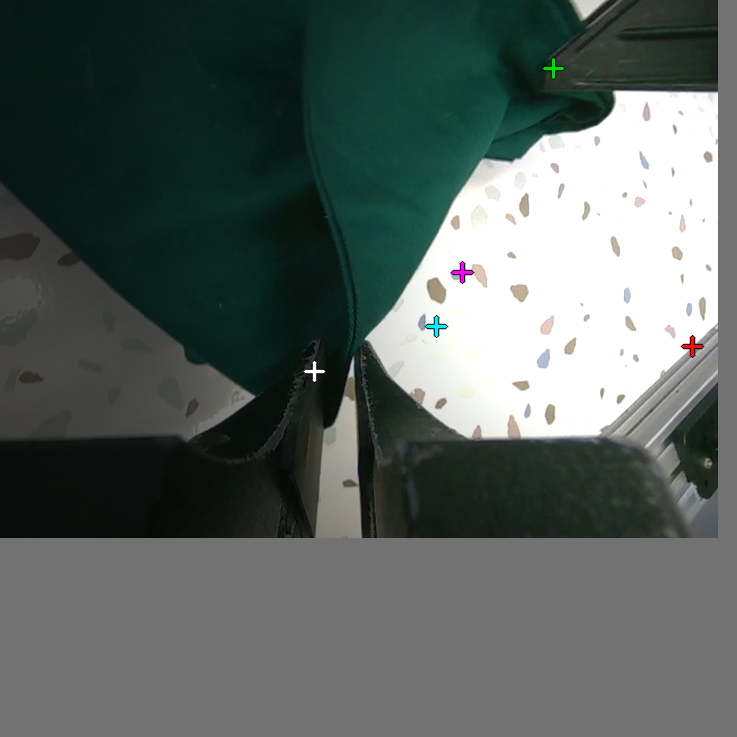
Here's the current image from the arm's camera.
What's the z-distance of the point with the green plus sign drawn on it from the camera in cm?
20.7
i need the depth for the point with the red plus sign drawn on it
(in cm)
43.3
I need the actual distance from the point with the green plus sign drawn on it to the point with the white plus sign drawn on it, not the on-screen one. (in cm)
18.6
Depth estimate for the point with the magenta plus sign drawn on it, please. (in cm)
30.9
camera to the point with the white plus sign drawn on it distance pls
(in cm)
11.2
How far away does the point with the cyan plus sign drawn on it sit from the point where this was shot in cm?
29.5
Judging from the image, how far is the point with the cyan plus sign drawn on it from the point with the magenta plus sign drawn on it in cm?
4.4
